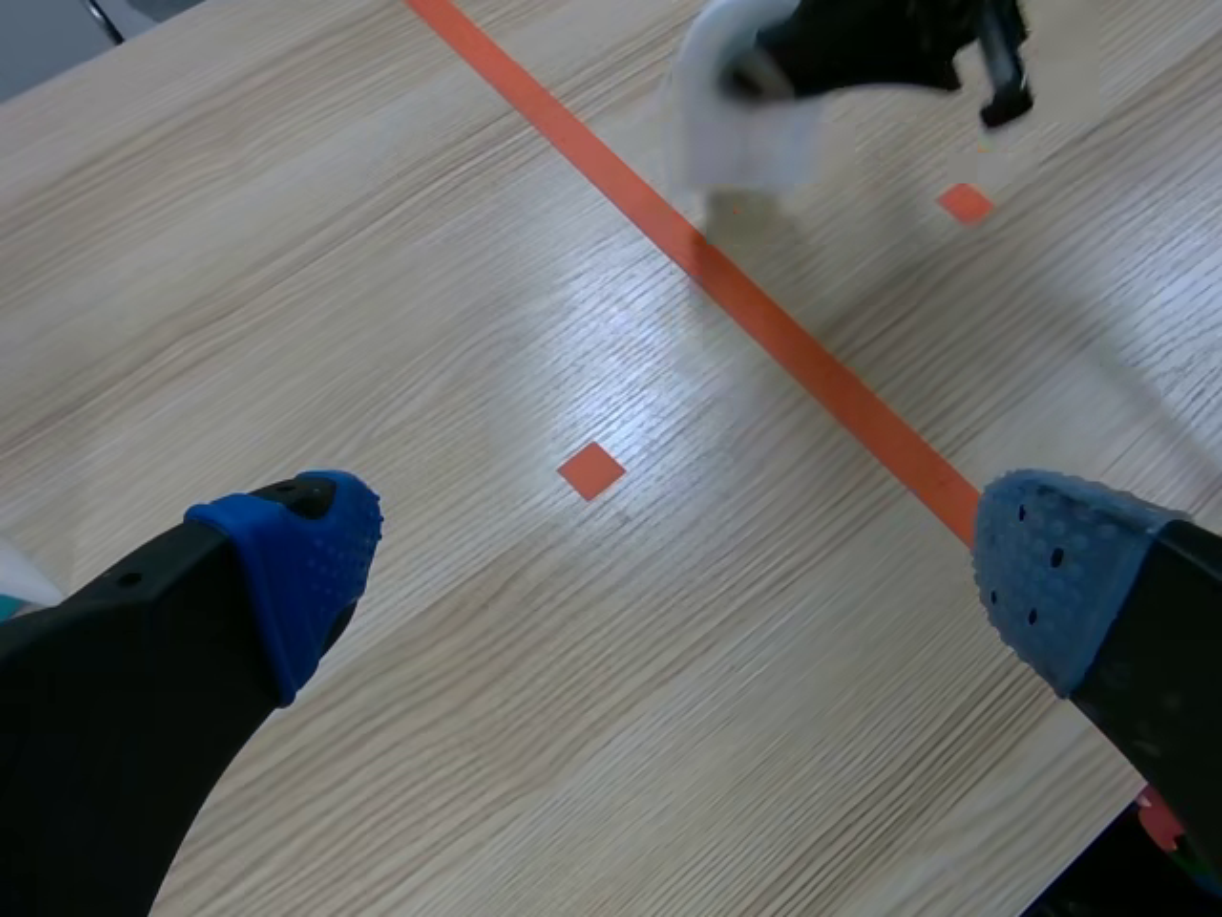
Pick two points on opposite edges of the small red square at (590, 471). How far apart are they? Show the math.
True size ≈ 2.0 cm
Edges: (573, 486), (609, 455)
Size in the image = sqrt((609 - 573)^2 + (486 - 455)^2) = 48 px
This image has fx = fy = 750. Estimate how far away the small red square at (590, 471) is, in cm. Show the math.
Distance = focal length * true size / size in the image = 750 * 2.0 / 48 = 31.2 cm
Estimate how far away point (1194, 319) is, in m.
0.31
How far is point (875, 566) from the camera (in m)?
0.28
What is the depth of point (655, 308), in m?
0.34
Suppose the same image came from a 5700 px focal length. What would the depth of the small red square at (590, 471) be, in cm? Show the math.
Distance = focal length * true size / size in the image = 5700 * 2.0 / 48 = 237.5 cm
